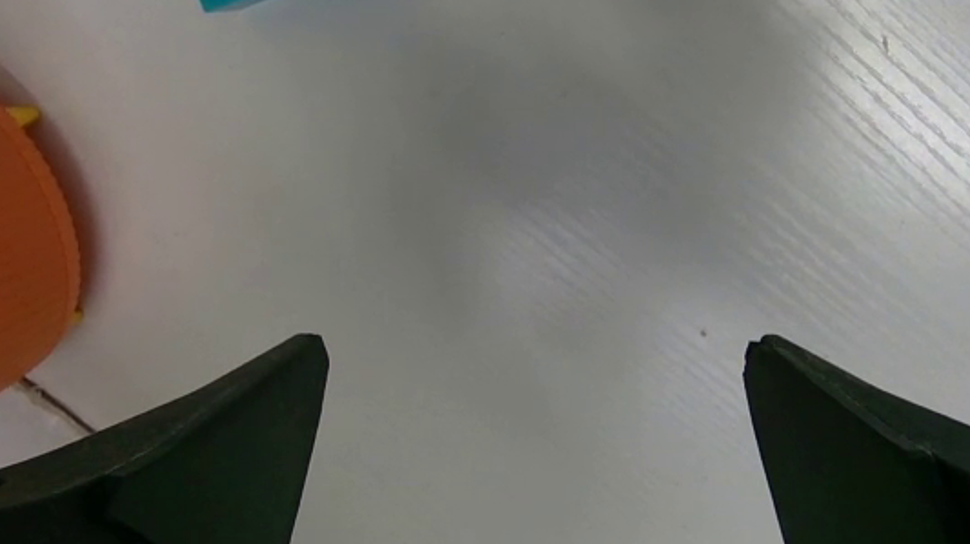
What's the sideways correction so the jaws line up with the bigger orange disc @ column 13, row 237?
A. 18.4cm to the right
B. 18.4cm to the left
B.
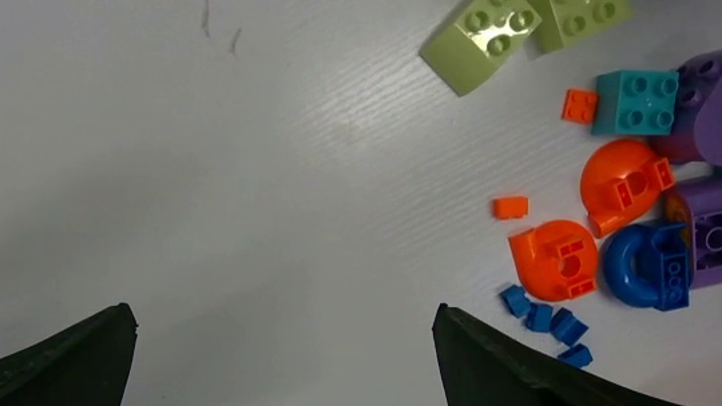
What's the sideways correction so the jaws line up with the purple lego @ column 697, row 139?
A. 20.2cm to the left
B. 20.2cm to the right
B.
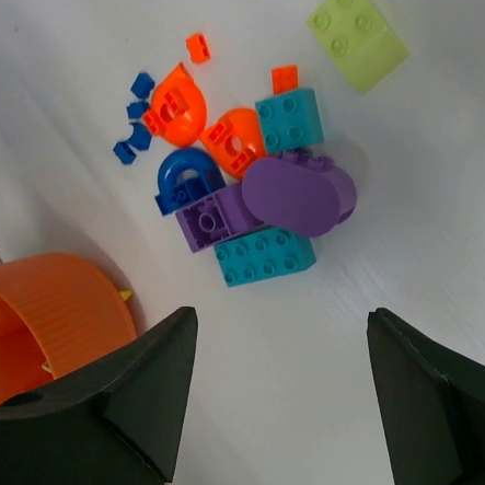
What's the sideways correction so the jaws line up with the purple lego @ column 297, row 191, in cm?
0.8cm to the right
